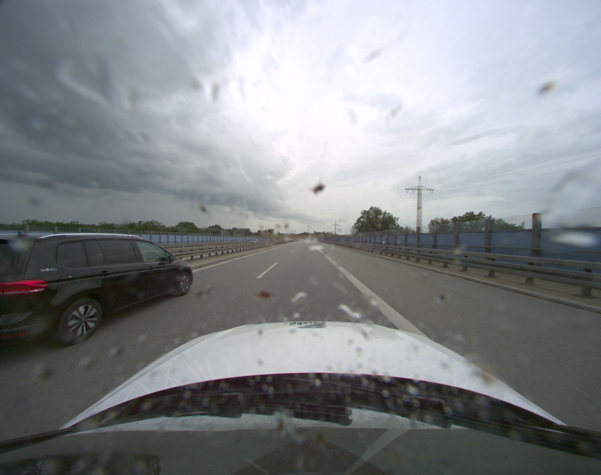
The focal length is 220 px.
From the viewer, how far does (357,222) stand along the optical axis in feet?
156

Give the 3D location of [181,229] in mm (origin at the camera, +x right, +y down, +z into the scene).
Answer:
(-39158, -1931, 71581)

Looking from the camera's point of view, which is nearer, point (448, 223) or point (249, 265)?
point (249, 265)

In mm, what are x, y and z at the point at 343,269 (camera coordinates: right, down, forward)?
(1836, 1593, 10789)

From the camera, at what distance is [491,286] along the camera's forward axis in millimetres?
6793

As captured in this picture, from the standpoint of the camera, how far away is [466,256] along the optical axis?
9291 mm

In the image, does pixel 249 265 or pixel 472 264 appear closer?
pixel 472 264

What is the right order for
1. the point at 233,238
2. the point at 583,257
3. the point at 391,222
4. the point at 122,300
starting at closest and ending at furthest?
the point at 122,300
the point at 583,257
the point at 391,222
the point at 233,238

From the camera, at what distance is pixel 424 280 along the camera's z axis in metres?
7.78

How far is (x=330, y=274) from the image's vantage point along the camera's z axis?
372 inches

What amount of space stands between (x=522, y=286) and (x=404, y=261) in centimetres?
745

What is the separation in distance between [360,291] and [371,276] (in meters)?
2.72

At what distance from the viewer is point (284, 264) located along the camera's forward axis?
44.8 feet

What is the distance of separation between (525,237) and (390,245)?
13.2 metres

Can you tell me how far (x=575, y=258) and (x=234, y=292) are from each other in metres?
9.90

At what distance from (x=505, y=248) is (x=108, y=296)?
1226 centimetres

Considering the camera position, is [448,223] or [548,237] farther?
[448,223]

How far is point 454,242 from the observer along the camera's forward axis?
11.9 m

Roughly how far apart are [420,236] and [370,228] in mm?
28850

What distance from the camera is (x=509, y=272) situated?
6962 millimetres

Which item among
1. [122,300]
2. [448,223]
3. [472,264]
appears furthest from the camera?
[448,223]

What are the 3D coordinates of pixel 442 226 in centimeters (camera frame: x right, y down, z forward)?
(4359, -296, 7090)

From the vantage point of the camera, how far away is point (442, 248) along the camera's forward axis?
13.0 meters
